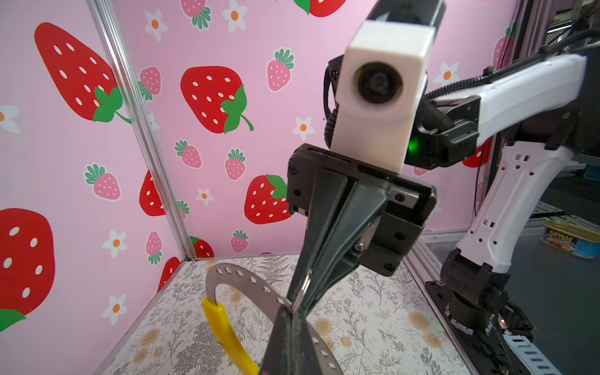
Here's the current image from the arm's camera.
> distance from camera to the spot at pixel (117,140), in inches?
Around 22.4 in.
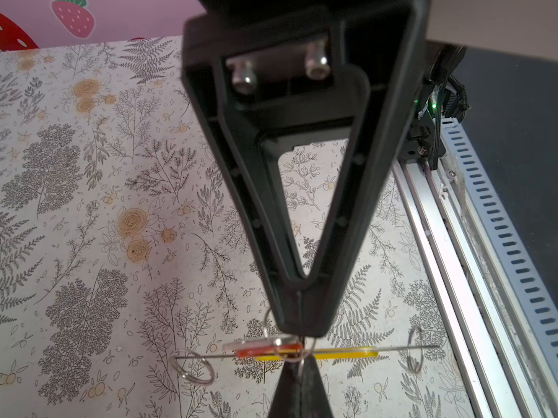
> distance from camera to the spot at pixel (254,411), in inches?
Around 10.0 in.
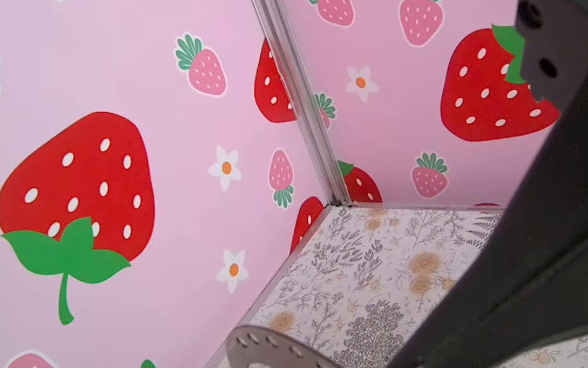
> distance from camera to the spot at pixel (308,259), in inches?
Around 28.5 in.
